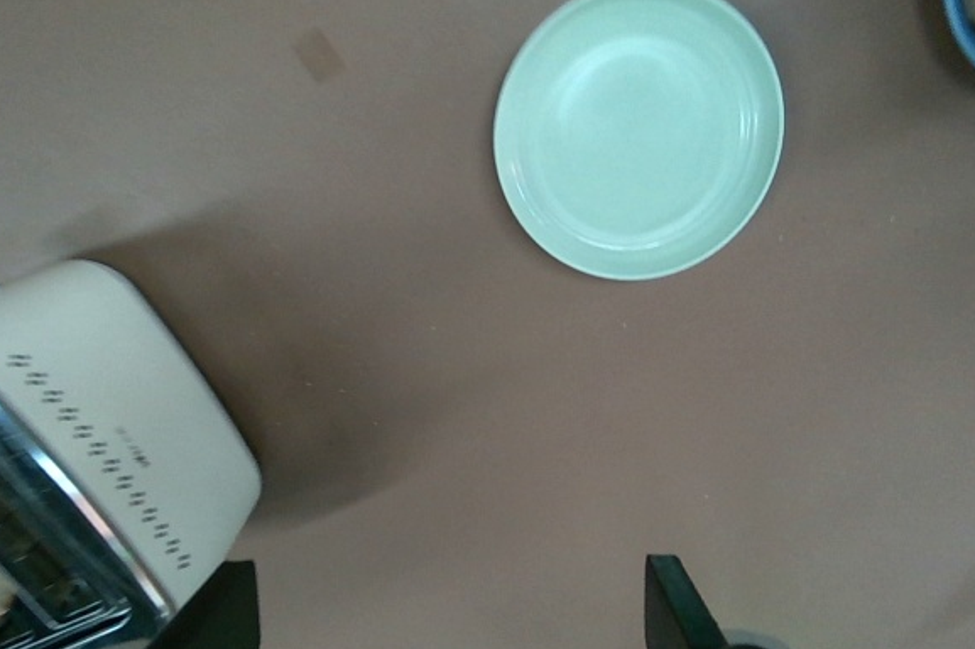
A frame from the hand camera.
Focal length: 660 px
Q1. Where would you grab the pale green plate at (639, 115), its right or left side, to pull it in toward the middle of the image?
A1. Left.

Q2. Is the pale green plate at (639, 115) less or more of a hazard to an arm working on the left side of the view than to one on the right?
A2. Less.

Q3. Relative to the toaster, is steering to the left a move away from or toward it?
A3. Toward.

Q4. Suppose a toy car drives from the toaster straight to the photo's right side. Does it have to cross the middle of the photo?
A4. Yes.

